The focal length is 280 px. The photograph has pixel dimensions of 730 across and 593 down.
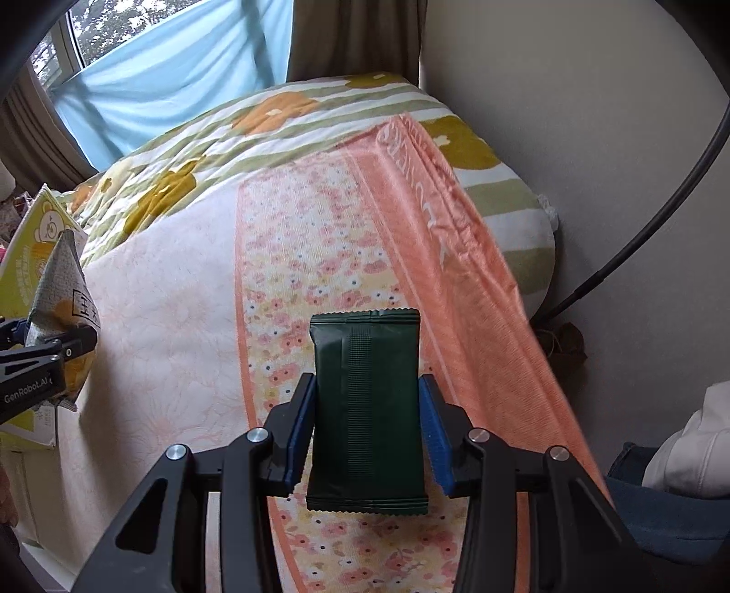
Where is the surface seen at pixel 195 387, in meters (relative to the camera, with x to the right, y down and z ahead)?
(-0.109, 0.049, 0.151)

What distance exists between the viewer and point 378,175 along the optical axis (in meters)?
0.23

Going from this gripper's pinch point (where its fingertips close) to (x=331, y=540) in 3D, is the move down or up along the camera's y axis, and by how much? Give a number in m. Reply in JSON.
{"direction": "down", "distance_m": 0.085}

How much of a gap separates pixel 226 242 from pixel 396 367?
17.2 centimetres

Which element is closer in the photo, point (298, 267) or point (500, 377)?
point (500, 377)

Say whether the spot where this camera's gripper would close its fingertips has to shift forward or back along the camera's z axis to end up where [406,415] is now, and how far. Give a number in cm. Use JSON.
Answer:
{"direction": "back", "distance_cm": 2.0}

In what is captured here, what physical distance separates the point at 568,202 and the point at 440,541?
2.248ft

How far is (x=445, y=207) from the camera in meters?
0.14

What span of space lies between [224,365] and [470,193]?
0.46m

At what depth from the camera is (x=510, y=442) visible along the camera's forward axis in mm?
91

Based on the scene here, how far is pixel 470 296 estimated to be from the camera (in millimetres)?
117

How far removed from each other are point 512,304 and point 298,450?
0.314ft

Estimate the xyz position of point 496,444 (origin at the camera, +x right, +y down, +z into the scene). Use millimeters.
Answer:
(39, 40, 70)

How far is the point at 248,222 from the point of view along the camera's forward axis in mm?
212

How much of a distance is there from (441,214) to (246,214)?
16.7cm

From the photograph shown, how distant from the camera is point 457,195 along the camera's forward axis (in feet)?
0.47

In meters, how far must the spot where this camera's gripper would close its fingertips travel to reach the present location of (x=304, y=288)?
0.08

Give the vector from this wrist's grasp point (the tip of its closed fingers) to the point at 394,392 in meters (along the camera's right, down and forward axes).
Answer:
(0.011, -0.002, -0.015)

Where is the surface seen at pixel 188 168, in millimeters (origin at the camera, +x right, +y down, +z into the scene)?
(-499, -403, 597)

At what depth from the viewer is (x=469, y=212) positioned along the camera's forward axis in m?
0.13

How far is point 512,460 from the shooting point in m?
0.06

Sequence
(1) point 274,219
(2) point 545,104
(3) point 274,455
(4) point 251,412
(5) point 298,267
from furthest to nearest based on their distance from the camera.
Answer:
(2) point 545,104 > (1) point 274,219 > (5) point 298,267 > (4) point 251,412 > (3) point 274,455

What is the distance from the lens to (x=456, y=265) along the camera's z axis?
0.12m

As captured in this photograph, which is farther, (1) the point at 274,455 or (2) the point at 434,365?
(2) the point at 434,365

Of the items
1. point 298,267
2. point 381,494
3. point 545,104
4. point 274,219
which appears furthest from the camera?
point 545,104

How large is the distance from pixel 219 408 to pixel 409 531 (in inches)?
5.06
